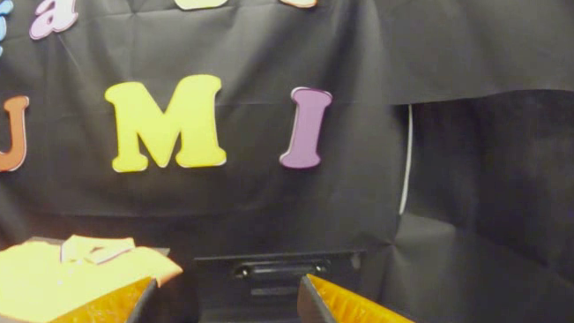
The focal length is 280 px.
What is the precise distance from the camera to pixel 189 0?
757 millimetres

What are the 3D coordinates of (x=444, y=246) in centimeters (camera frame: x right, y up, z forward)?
(51.3, -29.2, 75.6)

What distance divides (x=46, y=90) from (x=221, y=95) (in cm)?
65.7

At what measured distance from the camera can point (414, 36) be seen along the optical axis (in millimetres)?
690

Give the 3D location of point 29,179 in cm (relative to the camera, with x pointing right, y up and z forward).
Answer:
(-94.0, -6.8, 72.6)

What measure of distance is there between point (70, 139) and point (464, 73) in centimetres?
119.5

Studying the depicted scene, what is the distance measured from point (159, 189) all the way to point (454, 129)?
3.098 ft

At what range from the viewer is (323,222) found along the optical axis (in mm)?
990

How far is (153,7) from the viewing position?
0.748m

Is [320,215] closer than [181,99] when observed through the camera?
No

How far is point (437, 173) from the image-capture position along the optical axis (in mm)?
817

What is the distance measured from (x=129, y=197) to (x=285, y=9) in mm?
887

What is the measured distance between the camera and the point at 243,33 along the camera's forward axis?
81.2 centimetres

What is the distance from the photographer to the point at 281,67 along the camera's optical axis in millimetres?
863

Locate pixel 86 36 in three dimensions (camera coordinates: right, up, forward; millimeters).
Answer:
(-666, 521, 712)

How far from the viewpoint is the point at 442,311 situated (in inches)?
26.93

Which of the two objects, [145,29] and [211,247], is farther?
[211,247]

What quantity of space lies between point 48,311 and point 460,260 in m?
0.976

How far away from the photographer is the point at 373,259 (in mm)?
972

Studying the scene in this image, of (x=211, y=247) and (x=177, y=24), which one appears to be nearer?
(x=177, y=24)

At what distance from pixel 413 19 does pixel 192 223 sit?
1022 mm
